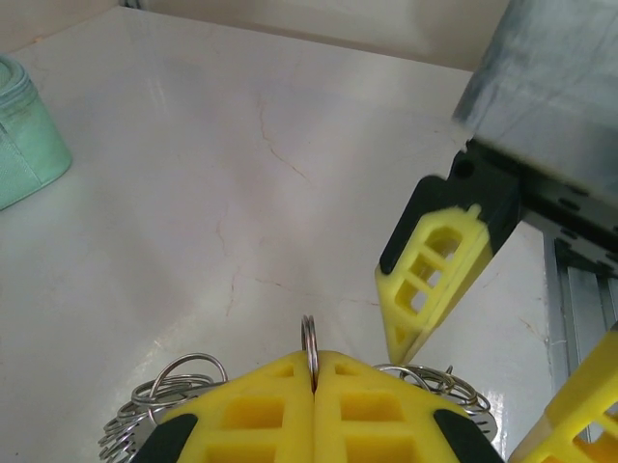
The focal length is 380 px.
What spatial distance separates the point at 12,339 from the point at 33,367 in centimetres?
2.9

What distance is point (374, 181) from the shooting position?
37.1cm

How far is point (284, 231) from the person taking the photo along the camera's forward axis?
32.3cm

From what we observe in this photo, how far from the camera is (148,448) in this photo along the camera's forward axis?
0.06m

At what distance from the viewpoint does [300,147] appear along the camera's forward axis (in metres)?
0.41

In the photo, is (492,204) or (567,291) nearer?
(492,204)

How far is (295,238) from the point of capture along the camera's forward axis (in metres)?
0.32

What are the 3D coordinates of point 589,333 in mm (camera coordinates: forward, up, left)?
(269, -73, -201)

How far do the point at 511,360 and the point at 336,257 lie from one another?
0.464 ft

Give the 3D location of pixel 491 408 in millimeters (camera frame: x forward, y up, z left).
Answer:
(230, -108, -111)

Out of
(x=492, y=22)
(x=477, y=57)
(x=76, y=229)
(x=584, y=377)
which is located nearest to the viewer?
(x=584, y=377)

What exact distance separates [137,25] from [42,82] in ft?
0.70

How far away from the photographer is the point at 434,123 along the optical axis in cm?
44.6

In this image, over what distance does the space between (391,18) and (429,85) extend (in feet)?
0.55

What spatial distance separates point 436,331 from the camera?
264 mm

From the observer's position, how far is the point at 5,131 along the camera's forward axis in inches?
11.79

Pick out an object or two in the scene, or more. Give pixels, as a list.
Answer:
- keyring (309, 340)
